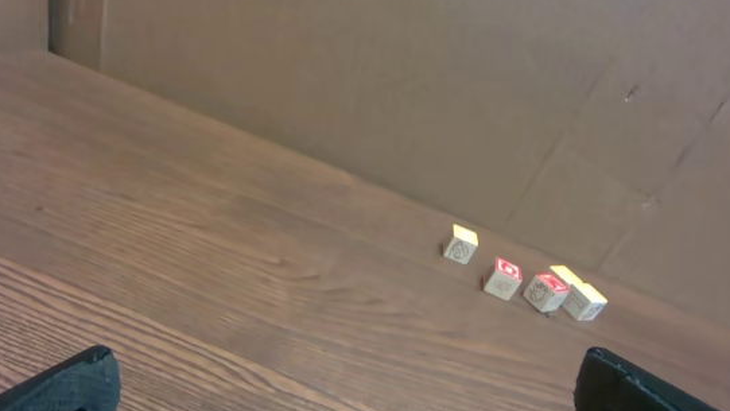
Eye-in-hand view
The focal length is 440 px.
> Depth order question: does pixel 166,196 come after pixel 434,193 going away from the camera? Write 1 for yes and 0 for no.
0
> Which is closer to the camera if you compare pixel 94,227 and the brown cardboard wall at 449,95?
Pixel 94,227.
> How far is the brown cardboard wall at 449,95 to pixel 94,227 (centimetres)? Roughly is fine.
42 centimetres.
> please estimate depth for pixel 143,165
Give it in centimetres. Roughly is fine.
45 centimetres.
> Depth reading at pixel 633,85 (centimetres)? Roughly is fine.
53 centimetres.
